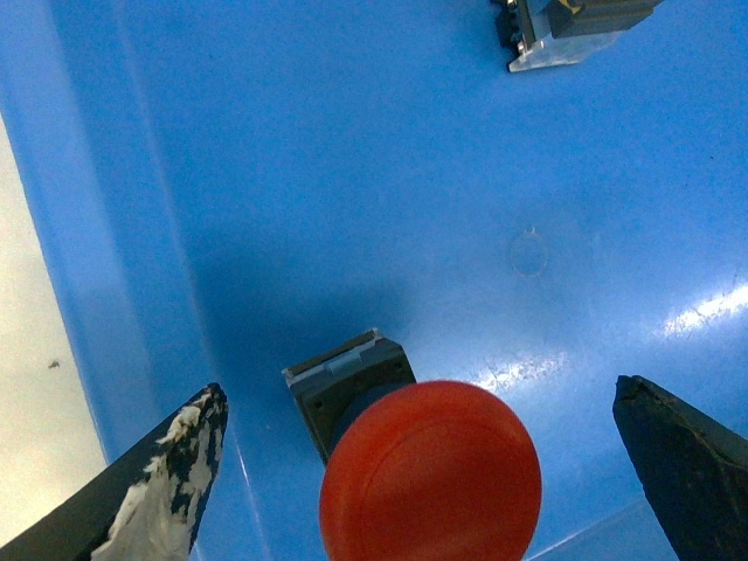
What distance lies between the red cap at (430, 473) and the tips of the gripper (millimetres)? roughly 25mm
